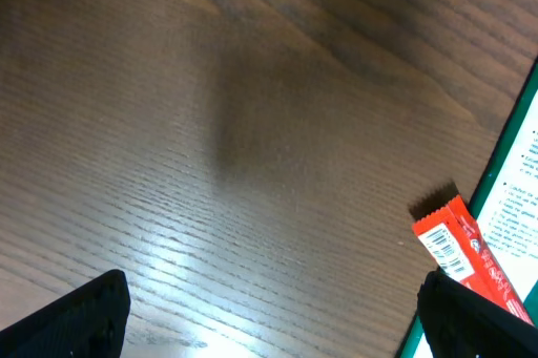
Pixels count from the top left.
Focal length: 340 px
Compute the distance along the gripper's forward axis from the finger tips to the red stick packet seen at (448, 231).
9 cm

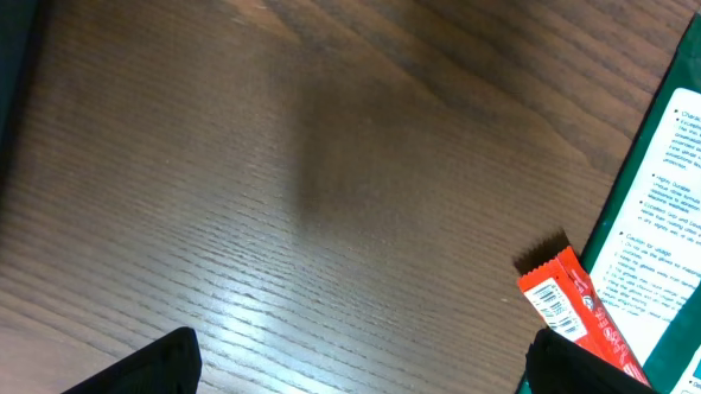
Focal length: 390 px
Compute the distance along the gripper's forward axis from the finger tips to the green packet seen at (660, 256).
10 cm

